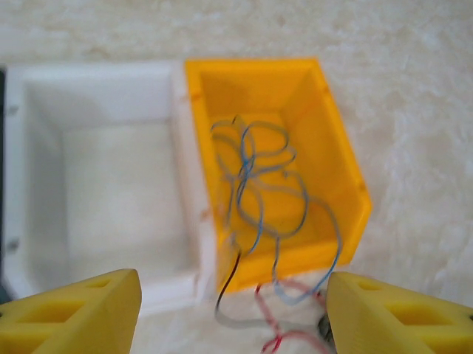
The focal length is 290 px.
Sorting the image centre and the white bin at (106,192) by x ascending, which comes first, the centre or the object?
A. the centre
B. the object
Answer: B
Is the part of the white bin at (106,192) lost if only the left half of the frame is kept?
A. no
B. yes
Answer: A
